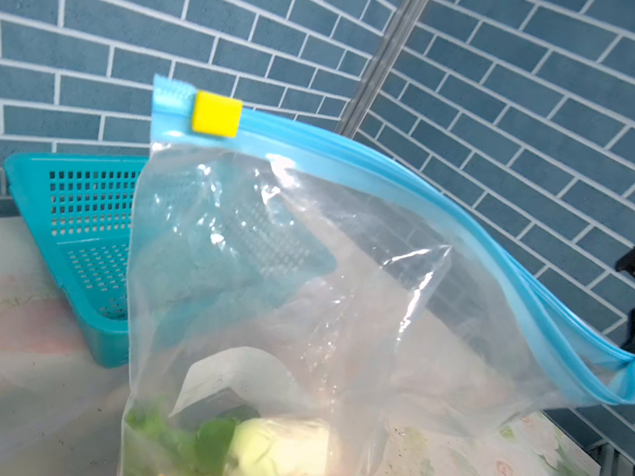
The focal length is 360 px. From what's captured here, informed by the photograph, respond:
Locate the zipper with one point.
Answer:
(392, 168)

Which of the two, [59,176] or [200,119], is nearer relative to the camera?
[200,119]

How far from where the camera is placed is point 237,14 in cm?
54.9

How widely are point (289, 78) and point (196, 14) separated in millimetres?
230

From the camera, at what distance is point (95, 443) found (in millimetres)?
268

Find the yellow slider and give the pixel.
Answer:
(217,113)

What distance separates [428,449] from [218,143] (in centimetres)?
49.7

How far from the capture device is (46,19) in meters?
0.366

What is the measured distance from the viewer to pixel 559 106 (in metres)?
0.735

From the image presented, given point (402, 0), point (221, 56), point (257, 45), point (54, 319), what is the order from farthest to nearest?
point (402, 0) > point (257, 45) > point (221, 56) > point (54, 319)

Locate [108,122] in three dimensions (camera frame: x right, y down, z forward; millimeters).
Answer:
(-295, -154, 479)

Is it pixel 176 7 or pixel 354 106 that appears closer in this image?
pixel 176 7

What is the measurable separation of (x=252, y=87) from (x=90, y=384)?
0.518 metres

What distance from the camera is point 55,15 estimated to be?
0.372 metres

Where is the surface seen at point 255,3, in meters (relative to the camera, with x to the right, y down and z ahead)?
(-0.097, -0.312, 0.563)

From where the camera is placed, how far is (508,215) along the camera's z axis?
2.563 feet

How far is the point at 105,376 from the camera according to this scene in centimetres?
31.8

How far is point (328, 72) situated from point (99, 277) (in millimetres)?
584

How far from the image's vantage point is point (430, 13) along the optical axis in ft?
2.719
